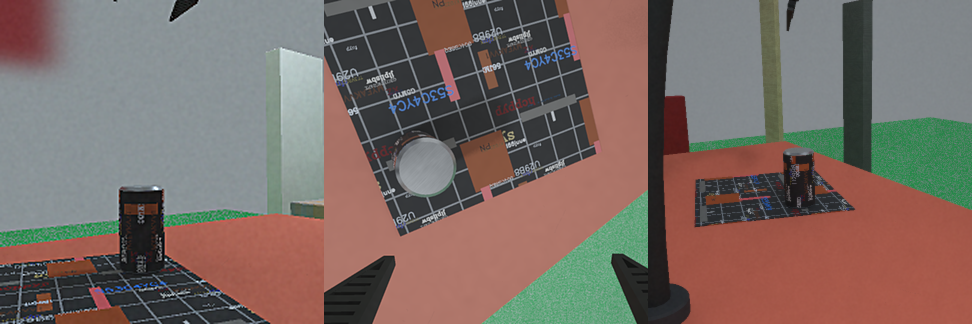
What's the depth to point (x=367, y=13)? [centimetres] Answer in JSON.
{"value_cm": 44.3}

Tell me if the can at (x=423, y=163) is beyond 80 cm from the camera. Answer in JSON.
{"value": false}

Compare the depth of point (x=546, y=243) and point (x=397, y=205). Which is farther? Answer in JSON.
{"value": "point (x=546, y=243)"}

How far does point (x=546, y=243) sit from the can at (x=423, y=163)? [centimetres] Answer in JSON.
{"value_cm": 29.9}

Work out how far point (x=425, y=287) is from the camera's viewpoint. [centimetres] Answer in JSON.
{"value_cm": 52.4}

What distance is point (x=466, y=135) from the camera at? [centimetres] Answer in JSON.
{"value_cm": 50.4}

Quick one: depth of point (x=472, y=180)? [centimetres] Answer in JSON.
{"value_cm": 51.7}

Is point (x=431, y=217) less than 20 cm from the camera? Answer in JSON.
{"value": false}

